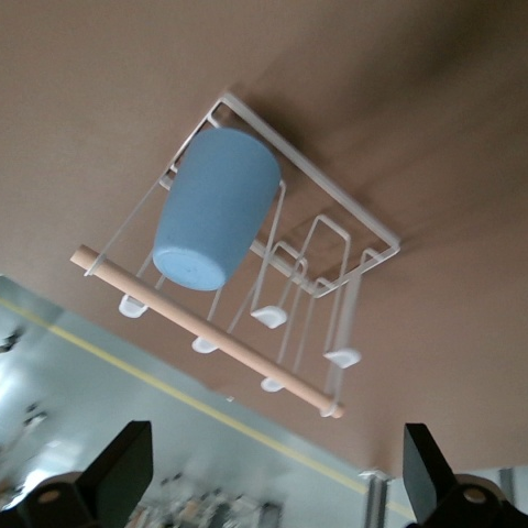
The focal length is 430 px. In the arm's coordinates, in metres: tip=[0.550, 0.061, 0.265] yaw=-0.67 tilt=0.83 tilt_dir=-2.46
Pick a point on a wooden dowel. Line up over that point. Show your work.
Wooden dowel: pixel (109, 272)
Spot straight below the gripper: (369, 86)
Offset right in the picture ≈ -0.153 m
Offset up in the picture ≈ -0.061 m
Picture right, in the arm's axes = (cos(yaw), sin(yaw)) = (cos(-0.67), sin(-0.67)) = (0.784, -0.621)
Picture up, in the arm's axes = (-sin(yaw), cos(yaw)) = (0.621, 0.784)
Move = offset right × picture right + offset up × picture up = -0.153 × (0.784, -0.621) + (-0.061) × (0.621, 0.784) = (-0.158, 0.047) m
New position = tip + move = (0.550, 0.061) + (-0.158, 0.047) = (0.392, 0.108) m
Length of the move = √((-0.158)² + 0.047²) = 0.165 m
Lined up before moving (within 0.02 m)? 0.165 ≥ 0.02, so no
